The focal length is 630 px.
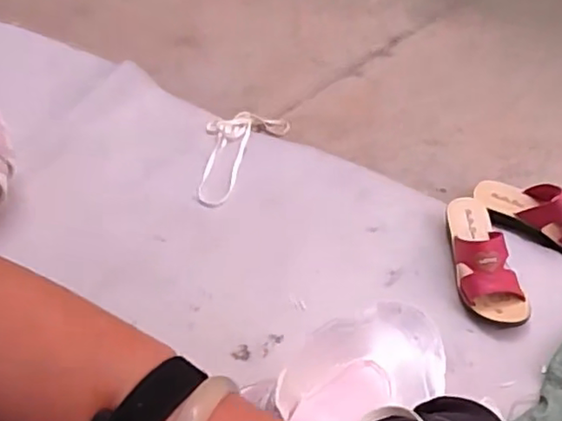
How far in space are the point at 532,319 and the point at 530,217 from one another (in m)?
0.18

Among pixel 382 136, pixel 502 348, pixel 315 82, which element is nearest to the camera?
pixel 502 348

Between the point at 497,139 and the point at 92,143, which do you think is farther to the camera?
the point at 92,143

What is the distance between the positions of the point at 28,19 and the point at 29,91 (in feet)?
0.89

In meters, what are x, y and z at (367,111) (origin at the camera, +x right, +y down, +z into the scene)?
(0.167, -0.185, 1.199)

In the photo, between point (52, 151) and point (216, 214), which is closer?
point (216, 214)

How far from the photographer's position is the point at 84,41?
144.7 cm

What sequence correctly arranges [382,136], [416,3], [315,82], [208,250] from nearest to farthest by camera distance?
[208,250] → [382,136] → [315,82] → [416,3]

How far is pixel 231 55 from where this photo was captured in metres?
1.32

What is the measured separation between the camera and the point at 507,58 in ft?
4.21

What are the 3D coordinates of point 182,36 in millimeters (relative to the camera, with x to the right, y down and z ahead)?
(-195, -352, 1338)

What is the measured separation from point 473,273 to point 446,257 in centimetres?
7.9

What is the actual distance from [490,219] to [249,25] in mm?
744

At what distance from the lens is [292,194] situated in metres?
1.10

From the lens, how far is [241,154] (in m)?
1.18

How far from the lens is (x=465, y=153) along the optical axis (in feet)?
3.65

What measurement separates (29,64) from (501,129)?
99.7 centimetres

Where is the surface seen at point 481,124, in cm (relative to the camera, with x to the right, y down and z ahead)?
(37.4, -15.8, 115.4)

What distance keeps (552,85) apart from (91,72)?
0.94 metres

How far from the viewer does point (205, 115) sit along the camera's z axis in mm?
1246

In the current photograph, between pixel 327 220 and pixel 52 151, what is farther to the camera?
pixel 52 151

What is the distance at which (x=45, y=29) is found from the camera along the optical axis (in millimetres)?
1502

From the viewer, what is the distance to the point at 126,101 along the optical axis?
1.30 m
